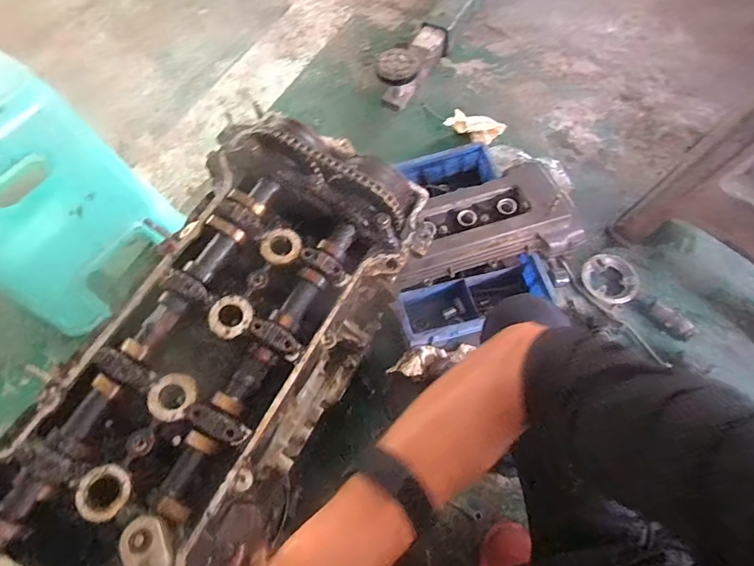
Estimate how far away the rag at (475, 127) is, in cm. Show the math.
Edges: (449, 117), (496, 138)
True size ≈ 14.2 cm
Size in the image = √((496 - 449)² + (138 - 117)²) = 51 px
Focal length ≈ 430 px
Depth = focal length · true size / size in the image = 430 · 14.2 / 51 = 119.7 cm
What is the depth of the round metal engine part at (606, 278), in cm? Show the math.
Edges: (580, 278), (640, 279)
True size ≈ 13.7 cm
Size in the image = √((640 - 580)² + (279 - 278)²) = 60 px
Depth = focal length · true size / size in the image = 430 · 13.7 / 60 = 98.2 cm
